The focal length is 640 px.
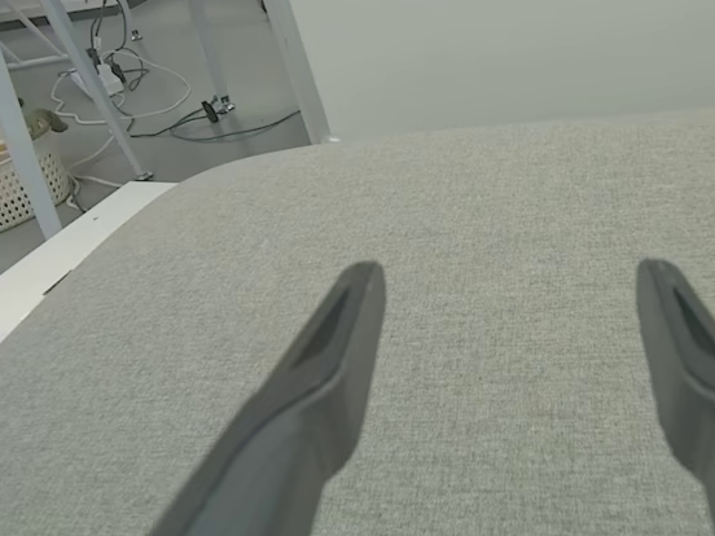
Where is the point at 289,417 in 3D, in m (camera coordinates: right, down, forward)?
(-0.007, 0.017, 0.078)

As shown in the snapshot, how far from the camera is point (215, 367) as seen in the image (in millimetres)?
303

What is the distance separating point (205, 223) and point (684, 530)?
1.102 feet

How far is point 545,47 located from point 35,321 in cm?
50.1

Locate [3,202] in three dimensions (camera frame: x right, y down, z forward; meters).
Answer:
(-0.691, -0.134, 1.402)

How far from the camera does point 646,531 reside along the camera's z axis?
0.182 m

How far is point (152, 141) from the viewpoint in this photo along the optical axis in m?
1.691

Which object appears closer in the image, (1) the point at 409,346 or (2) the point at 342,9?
(1) the point at 409,346

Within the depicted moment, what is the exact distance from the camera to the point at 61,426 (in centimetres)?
30.4

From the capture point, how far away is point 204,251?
396mm

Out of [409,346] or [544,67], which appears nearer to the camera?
[409,346]

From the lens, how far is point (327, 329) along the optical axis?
0.093 m

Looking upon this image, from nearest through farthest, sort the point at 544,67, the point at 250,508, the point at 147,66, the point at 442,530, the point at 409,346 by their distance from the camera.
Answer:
1. the point at 250,508
2. the point at 442,530
3. the point at 409,346
4. the point at 544,67
5. the point at 147,66

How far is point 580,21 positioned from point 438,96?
0.577ft

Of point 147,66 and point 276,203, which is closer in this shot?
point 276,203

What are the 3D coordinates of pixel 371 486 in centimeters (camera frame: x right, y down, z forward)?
(0.6, 7.6, 22.8)

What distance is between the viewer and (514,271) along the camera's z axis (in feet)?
0.948

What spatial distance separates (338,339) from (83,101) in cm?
214.9

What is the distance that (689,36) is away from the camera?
0.560 metres

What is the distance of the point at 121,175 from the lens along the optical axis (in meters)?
1.507

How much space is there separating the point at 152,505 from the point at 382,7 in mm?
548

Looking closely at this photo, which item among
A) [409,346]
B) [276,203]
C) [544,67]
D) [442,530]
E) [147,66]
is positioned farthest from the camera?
[147,66]
